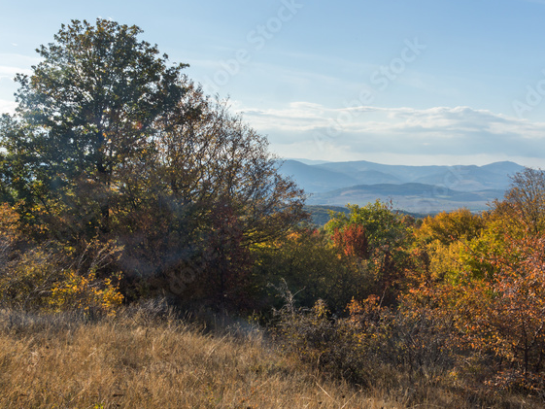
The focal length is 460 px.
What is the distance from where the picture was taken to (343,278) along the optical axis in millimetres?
20550

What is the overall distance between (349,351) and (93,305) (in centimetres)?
564

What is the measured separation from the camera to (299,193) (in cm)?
2090

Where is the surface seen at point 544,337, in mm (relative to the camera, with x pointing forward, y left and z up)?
(7177, -4519, -2210)

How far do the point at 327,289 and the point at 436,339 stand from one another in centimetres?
1259

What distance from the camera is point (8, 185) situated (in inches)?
903

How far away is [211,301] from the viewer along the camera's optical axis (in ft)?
60.4

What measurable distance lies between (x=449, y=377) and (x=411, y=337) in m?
0.87

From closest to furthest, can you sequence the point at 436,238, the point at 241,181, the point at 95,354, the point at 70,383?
1. the point at 70,383
2. the point at 95,354
3. the point at 241,181
4. the point at 436,238

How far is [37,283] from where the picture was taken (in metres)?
9.68

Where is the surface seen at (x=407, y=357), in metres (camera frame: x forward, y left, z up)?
(7.45, -2.29, -2.59)

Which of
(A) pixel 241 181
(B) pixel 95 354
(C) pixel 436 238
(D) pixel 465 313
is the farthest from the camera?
(C) pixel 436 238

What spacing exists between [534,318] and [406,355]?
214 centimetres

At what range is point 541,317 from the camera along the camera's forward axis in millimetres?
7007

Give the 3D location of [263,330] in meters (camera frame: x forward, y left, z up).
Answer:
(10.99, 0.20, -3.10)

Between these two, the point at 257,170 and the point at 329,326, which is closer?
the point at 329,326

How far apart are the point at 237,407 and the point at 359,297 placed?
16.8 m

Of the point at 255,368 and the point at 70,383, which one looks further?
the point at 255,368

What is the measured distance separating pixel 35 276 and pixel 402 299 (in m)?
8.27

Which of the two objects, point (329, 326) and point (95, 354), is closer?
point (95, 354)

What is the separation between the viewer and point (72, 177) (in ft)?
72.3

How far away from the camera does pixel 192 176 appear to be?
1939 centimetres

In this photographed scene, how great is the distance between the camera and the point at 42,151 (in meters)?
22.5
